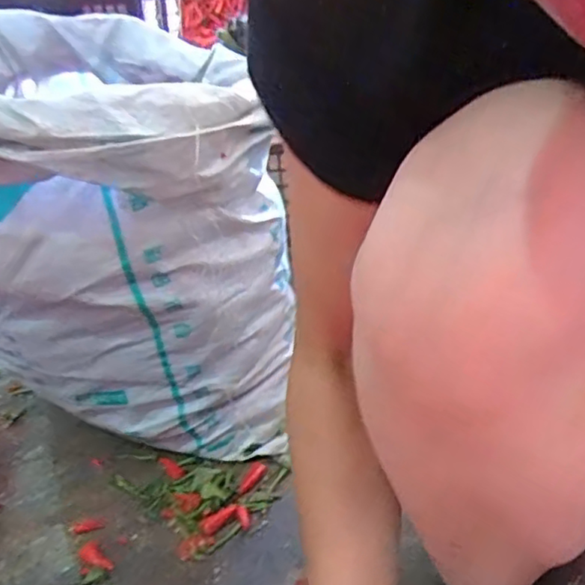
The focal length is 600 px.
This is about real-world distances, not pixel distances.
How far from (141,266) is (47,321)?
11.7 centimetres

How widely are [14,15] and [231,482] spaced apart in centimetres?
60.5

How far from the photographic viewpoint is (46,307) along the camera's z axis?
0.622 meters

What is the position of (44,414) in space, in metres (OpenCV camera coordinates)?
(-0.343, 0.173, 0.852)

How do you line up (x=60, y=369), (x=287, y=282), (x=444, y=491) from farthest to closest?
(x=287, y=282) > (x=60, y=369) > (x=444, y=491)

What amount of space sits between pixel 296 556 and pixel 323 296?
1.119 ft

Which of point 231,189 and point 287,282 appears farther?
point 287,282

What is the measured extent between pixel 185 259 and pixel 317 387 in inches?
11.82

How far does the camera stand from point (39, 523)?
678 mm

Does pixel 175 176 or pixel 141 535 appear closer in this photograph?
pixel 175 176

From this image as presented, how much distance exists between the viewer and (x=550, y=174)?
0.172 meters

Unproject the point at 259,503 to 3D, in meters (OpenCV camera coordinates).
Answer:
(-0.036, 0.238, 0.653)

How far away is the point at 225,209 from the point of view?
0.635 meters

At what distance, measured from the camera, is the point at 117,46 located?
2.574 ft

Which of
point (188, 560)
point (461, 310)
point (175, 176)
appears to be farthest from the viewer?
point (188, 560)

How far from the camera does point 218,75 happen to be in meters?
0.759

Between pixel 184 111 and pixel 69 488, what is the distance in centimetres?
47.0

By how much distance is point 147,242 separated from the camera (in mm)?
609

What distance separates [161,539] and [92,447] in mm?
209

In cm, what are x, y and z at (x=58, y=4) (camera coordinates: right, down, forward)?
(-43.4, -53.2, 125.0)

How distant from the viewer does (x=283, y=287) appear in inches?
29.84

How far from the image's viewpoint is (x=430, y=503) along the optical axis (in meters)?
0.294

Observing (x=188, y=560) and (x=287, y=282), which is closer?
(x=188, y=560)
